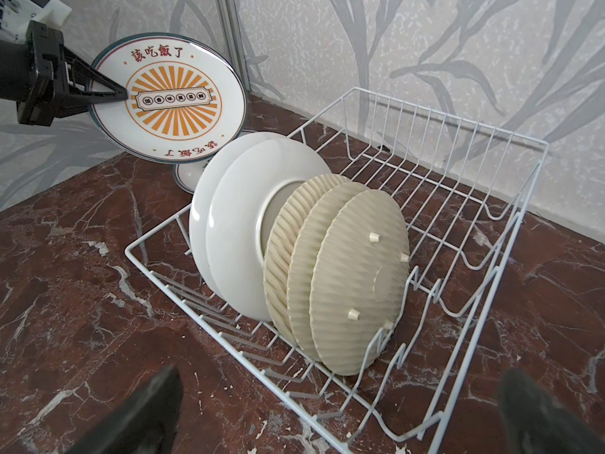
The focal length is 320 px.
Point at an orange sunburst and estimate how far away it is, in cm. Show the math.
Position in the image: (167, 97)
Edge pixels: (174, 62), (174, 139)
Size in pixels = 139 - 62 = 77 px
Physical size: about 11.0 cm
Distance from the camera = focal length * physical size / size in pixels = 320 * 11.0 / 77 = 45.7 cm
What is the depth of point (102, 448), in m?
0.066
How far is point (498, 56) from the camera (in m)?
0.484
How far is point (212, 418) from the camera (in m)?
0.329
